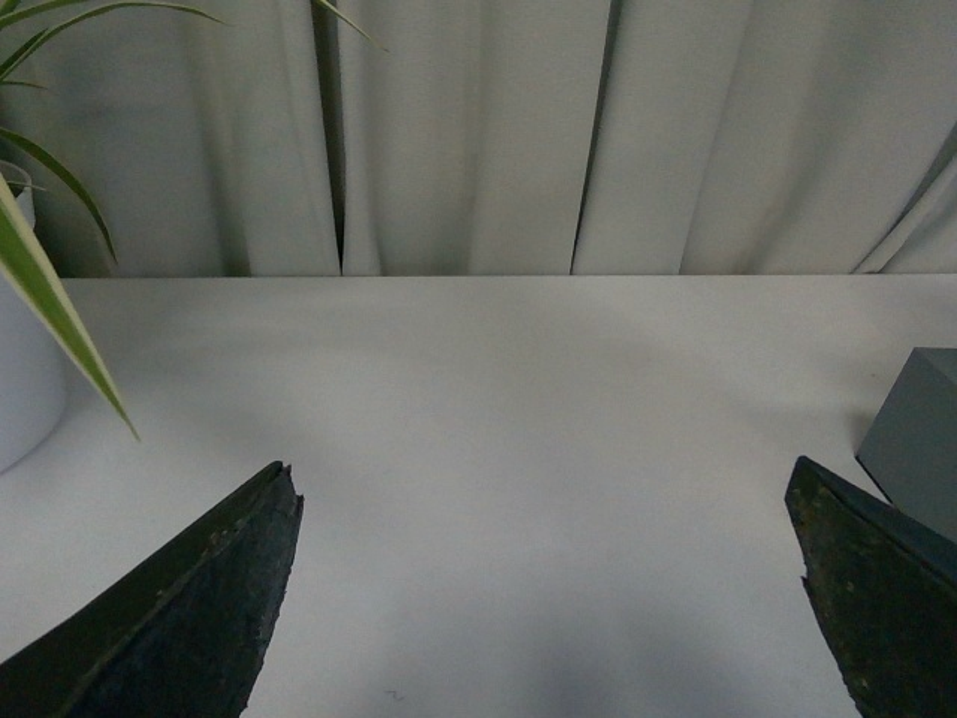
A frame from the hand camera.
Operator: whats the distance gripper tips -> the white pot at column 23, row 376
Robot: 0.339 m
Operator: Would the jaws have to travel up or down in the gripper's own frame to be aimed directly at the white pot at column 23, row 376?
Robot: down
